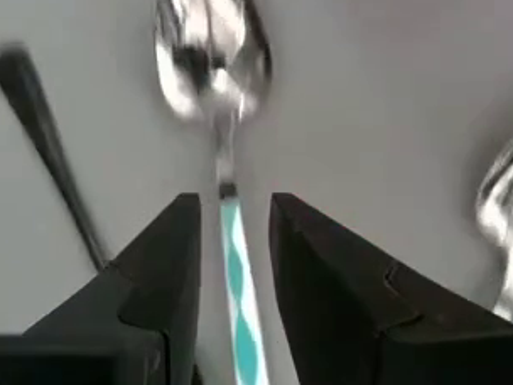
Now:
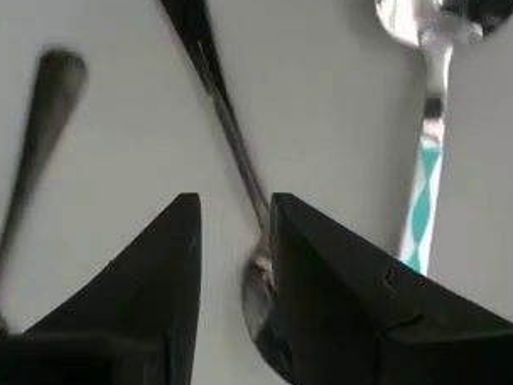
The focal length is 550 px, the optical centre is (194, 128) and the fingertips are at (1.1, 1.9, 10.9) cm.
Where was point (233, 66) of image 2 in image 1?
[76, 164]
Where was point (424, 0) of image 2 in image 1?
[199, 82]
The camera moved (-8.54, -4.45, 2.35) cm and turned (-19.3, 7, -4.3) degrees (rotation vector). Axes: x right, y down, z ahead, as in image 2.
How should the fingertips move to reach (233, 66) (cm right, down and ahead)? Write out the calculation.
Same point in image 1: (76, 164)
Lens distortion: small
Corrected for the turn = (76, 164) rotated by (19.3, -7, 4.3) degrees = (1, -40)
Shift in x = 1 - 233 = -232 px
Pixels from centre = 1 - 194 = -193 px
Depth = (focal length * move right - pixels from centre * move ahead) / shift = (550 * (-8.54) - (-193) * 2.35) / (-232) = (-4697 - (-453.55)) / (-232) = -4243.45 / (-232) = 18.3 cm
Right of the camera = (x - centre x) * depth / focal length = (233 - 194) * 18.3 / 550 = 1.3 cm
Down from the camera = (y - centre y) * depth / focal length = (66 - 128) * 18.3 / 550 = -2.1 cm
Offset = (right, down, depth) - fingertips = (1.3, -2.1, 18.3) - (1.1, 1.9, 10.9) = (0.2, -4.0, 7.4) cm
Between the fingers? no
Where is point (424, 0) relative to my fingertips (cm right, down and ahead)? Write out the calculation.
Same point in image 1: (199, 82)
Lens distortion: small
Corrected for the turn = (199, 82) rotated by (19.3, -7, 4.3) degrees = (140, -121)
Shift in x = 140 - 424 = -284 px
Pixels from centre = 140 - 194 = -54 px
Depth = (focal length * move right - pixels from centre * move ahead) / shift = (550 * (-8.54) - (-54) * 2.35) / (-284) = (-4697 - (-126.9)) / (-284) = -4570.1 / (-284) = 16.1 cm
Right of the camera = (x - centre x) * depth / focal length = (424 - 194) * 16.1 / 550 = 6.7 cm
Down from the camera = (y - centre y) * depth / focal length = (0 - 128) * 16.1 / 550 = -3.7 cm
Offset = (right, down, depth) - fingertips = (6.7, -3.7, 16.1) - (1.1, 1.9, 10.9) = (5.6, -5.6, 5.2) cm
Between the fingers? no
